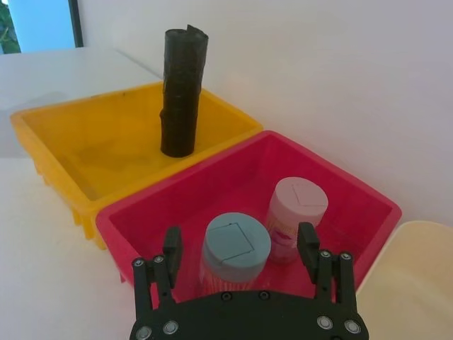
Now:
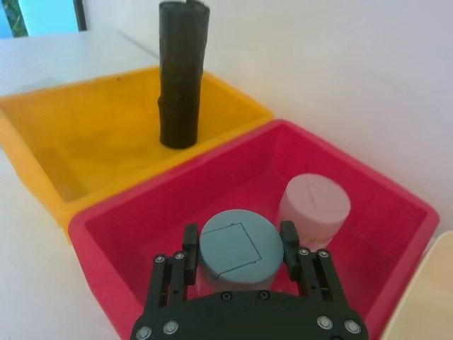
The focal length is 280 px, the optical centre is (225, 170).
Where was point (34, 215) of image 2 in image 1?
[53, 215]
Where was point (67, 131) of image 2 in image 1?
[77, 140]
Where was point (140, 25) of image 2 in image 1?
[137, 43]
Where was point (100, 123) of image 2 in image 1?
[106, 133]
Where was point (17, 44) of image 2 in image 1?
[21, 60]
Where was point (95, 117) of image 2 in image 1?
[102, 128]
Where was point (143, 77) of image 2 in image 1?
[145, 92]
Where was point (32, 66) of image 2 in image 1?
[38, 80]
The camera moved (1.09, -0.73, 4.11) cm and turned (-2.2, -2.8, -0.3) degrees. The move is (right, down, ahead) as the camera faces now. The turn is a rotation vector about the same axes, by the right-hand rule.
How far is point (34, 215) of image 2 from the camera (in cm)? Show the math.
Match in image 1: (53, 215)
Lens distortion: small
Without the rotation = (53, 215) rotated by (2.2, 2.8, 0.3) degrees = (72, 202)
Shift in x = 72 - 34 = 38 px
Pixels from centre = 72 - 225 = -153 px
Depth = (focal length * move right - pixels from centre * move ahead) / shift = (280 * 1.09 - (-153) * 4.11) / 38 = (305.2 - (-628.83)) / 38 = 934.03 / 38 = 24.6 cm
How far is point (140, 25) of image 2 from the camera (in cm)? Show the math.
Match in image 1: (137, 43)
Lens distortion: small
Without the rotation = (137, 43) rotated by (2.2, 2.8, 0.3) degrees = (151, 31)
Shift in x = 151 - 140 = 11 px
Pixels from centre = 151 - 225 = -74 px
Depth = (focal length * move right - pixels from centre * move ahead) / shift = (280 * 1.09 - (-74) * 4.11) / 11 = (305.2 - (-304.14)) / 11 = 609.34 / 11 = 55.4 cm
